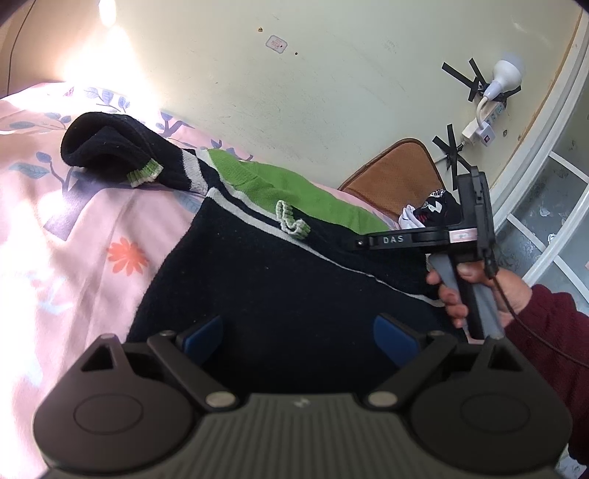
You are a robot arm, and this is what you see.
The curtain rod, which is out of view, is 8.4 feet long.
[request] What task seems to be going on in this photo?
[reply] Handling clothing on a bed
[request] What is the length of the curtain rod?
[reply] The curtain rod is 8.4 feet long.
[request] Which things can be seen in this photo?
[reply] A dark garment with green and white parts, a floral sheet, a brown padded object, a hand holding a black device, a white bulb-shaped item, black wall-mounted pieces, a window and a black gripper are in view.
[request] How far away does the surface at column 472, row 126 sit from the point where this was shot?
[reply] It's about 523 mm away.
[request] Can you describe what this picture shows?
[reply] A dark jacket-like garment with a green section lies spread over a pink floral sheet, with a gripper in the foreground and a person's hand holding a black device at the right.
